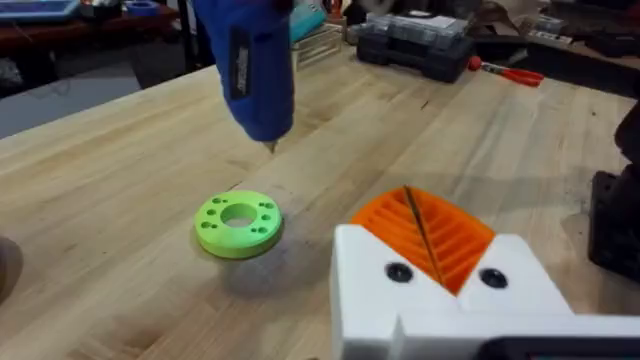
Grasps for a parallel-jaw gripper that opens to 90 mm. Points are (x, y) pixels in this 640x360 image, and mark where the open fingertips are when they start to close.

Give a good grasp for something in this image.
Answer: [[200, 270], [246, 223]]

